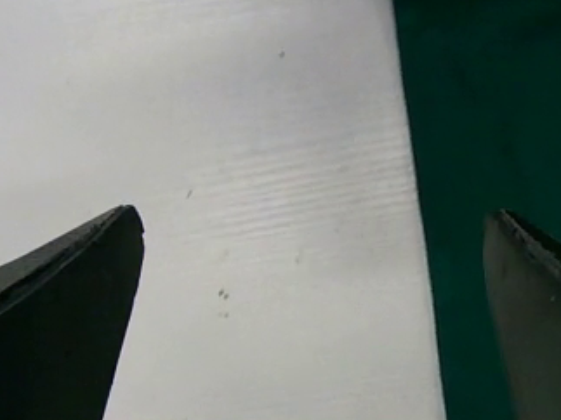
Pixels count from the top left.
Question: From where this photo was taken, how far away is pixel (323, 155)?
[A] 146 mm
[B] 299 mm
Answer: B

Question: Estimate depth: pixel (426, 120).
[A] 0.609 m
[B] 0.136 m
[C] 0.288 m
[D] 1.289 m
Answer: C

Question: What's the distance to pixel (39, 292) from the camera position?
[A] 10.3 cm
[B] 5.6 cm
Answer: A

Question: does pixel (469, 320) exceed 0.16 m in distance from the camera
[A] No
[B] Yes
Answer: B

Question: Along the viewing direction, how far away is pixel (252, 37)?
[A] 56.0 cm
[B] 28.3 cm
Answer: B

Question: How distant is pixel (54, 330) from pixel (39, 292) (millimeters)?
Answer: 9 mm

